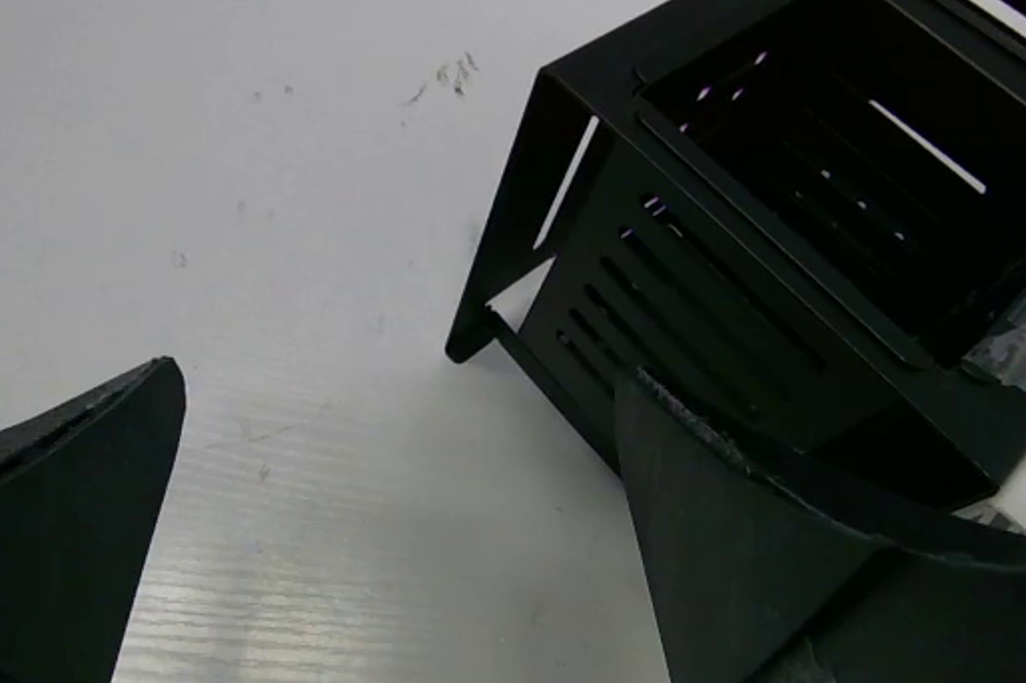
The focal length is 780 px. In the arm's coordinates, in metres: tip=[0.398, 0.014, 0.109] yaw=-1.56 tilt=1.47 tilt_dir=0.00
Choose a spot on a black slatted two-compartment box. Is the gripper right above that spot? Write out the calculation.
Black slatted two-compartment box: at (785, 188)
Where the gripper would land: (365, 533)
Gap right in the picture: about 0.114 m
Gap up in the picture: about 0.084 m
Picture right, in the arm's axes = (cos(yaw), sin(yaw)) = (cos(-1.56), sin(-1.56)) = (0.011, -1.000)
Picture up, in the arm's axes = (-sin(yaw), cos(yaw)) = (1.000, 0.011)
Move = gap right * picture right + gap up * picture up = 0.114 * (0.011, -1.000) + 0.084 * (1.000, 0.011) = (0.085, -0.113) m
Goal = tip + move = (0.398, 0.014) + (0.085, -0.113) = (0.483, -0.099) m
Distance to move = sqrt(0.085^2 + (-0.113)^2) = 0.141 m
Lined up (within 0.02 m)? 0.141 >= 0.02, so no
